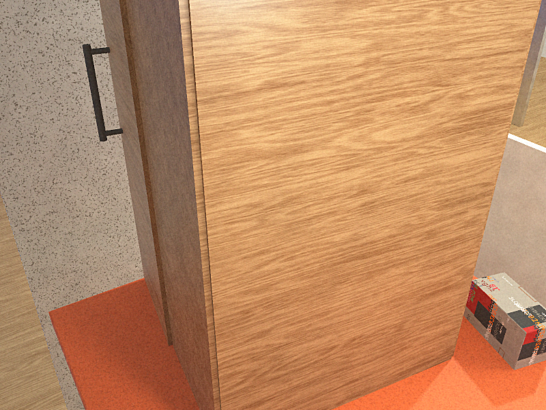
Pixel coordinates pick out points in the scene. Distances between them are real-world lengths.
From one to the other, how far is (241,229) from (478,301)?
512mm

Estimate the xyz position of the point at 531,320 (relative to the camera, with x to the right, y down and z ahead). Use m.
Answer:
(0.383, 0.172, 0.783)

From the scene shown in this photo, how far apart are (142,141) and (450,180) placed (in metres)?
0.377

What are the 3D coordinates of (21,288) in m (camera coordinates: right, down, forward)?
(-1.037, 0.342, 2.177)

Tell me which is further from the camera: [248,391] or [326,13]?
[248,391]

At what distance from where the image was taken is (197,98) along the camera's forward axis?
43.5cm

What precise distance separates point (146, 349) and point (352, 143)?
0.508 metres

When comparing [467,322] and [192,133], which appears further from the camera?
[467,322]

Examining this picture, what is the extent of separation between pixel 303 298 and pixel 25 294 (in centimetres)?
187.0

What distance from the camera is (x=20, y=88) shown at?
938 mm

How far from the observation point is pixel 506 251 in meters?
1.162

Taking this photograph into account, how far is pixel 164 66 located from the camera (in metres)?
0.480

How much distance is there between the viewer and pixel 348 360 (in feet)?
2.307

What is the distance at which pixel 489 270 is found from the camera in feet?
4.000

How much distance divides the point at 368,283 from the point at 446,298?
0.518ft

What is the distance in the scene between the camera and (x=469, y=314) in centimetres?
88.4

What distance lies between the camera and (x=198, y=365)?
2.203 feet

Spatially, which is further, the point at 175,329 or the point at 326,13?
the point at 175,329

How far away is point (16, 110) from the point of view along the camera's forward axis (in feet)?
3.117

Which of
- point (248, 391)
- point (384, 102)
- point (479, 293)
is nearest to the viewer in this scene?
point (384, 102)

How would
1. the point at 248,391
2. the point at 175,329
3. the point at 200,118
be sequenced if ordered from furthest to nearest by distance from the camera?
1. the point at 175,329
2. the point at 248,391
3. the point at 200,118

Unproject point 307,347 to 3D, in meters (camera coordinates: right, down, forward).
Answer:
(0.043, 0.176, 0.652)

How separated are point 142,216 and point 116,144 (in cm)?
34.5
